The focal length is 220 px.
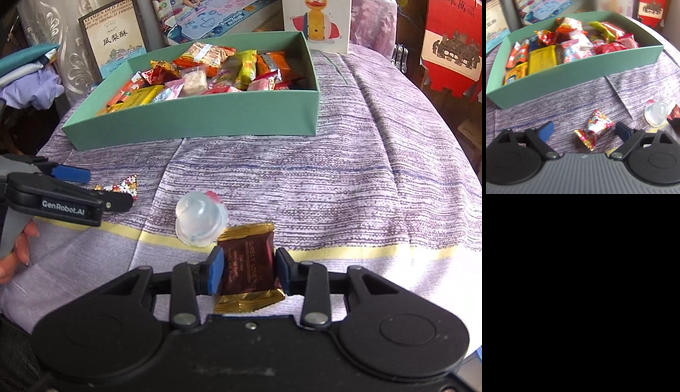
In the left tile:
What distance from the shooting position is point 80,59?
41.1cm

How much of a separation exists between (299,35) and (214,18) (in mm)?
234

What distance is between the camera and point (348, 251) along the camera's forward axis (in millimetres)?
156

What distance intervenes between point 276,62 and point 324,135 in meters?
0.164

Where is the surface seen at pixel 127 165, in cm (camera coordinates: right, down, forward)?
(-15.5, -4.2, 25.3)

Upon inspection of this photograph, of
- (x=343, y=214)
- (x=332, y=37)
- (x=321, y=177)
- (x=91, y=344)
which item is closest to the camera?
(x=91, y=344)

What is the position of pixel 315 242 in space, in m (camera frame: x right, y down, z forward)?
(0.052, 0.034, 0.169)

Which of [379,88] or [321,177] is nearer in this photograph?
[321,177]

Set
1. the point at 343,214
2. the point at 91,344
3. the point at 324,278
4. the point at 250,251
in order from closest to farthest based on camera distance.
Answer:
the point at 91,344
the point at 324,278
the point at 250,251
the point at 343,214

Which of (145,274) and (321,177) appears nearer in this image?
(145,274)

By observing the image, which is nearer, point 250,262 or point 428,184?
point 250,262

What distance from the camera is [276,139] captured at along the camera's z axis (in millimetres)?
242

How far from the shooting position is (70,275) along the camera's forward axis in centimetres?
17.6

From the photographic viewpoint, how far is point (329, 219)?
0.587ft

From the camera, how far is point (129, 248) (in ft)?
0.617

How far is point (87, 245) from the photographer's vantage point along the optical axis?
0.637ft

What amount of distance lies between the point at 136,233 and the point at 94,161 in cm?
16.9

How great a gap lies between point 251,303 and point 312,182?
0.126 metres

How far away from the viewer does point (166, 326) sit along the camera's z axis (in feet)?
0.175

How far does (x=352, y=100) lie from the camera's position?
0.874 ft

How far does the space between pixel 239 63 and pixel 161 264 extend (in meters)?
0.303

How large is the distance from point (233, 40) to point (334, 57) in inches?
7.77

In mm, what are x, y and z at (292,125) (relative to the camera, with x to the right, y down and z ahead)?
(46, -79, 230)
